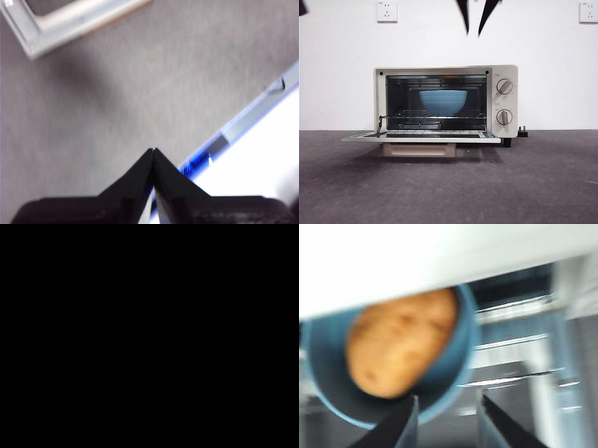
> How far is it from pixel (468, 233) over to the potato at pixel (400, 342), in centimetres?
10.2
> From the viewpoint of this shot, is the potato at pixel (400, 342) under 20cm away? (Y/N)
N
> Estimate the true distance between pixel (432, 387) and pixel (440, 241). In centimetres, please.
13.4
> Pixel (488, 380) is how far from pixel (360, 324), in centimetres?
15.1
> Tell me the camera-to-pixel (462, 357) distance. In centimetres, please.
25.4
